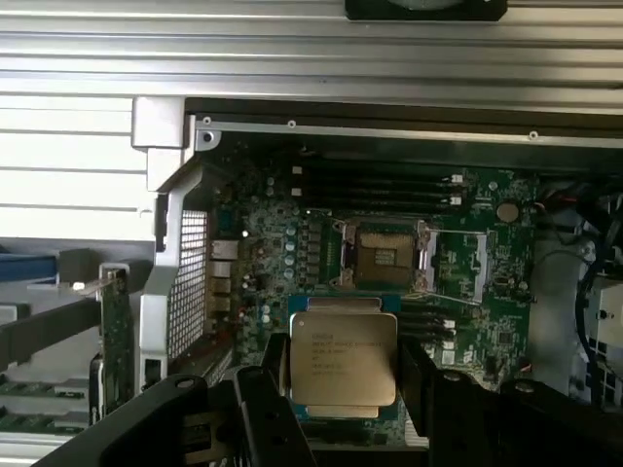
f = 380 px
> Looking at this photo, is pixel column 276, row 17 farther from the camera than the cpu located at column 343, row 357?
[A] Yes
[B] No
[A] Yes
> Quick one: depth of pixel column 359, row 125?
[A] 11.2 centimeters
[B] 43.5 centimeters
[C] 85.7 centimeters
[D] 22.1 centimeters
[D] 22.1 centimeters
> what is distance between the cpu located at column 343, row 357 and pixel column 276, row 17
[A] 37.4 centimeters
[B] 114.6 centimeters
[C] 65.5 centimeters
[A] 37.4 centimeters
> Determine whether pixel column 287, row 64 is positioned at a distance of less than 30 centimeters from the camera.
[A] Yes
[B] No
[B] No
